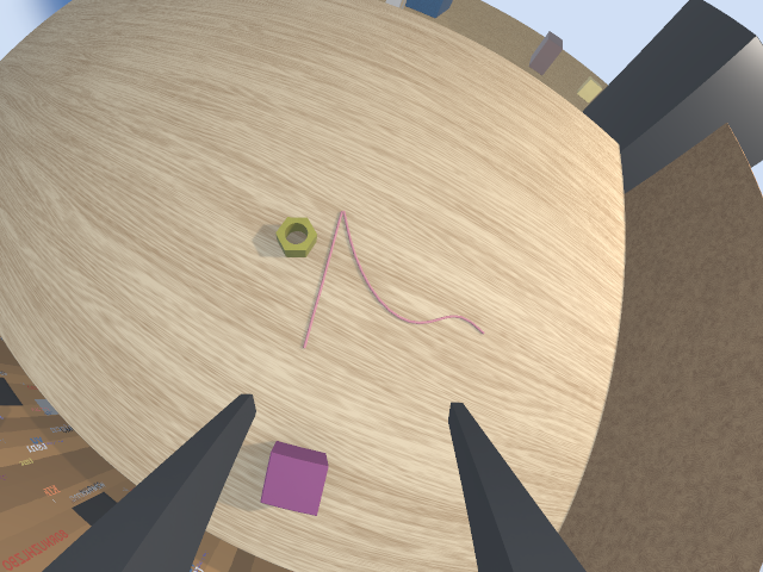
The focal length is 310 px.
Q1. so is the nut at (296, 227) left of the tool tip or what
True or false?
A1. True

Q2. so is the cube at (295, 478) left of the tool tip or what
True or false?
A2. True

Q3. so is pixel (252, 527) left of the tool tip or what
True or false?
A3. True

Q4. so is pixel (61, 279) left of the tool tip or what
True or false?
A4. True

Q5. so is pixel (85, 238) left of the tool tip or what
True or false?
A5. True

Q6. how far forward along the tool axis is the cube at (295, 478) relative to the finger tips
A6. Approximately 3.7 inches

